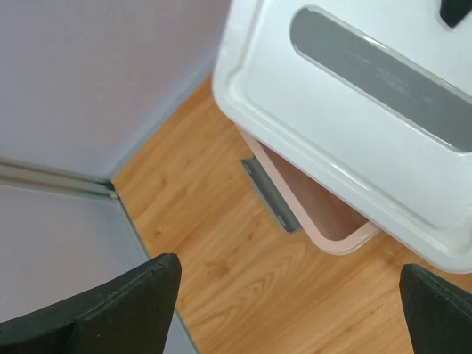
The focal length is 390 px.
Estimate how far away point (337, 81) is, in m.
0.305
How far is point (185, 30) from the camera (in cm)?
57.2
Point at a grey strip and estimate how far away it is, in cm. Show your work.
Pixel: (439, 109)
Endpoints: (378, 100), (403, 58)
Size in pixels = √((403 - 378)² + (100 - 58)²) = 49 px
Physical size ≈ 3.4 cm
Distance = focal length × physical size / size in pixels = 390 × 3.4 / 49 = 27.1 cm
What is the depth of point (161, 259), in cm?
13.5
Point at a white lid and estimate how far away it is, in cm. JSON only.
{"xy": [337, 69], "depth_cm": 30.2}
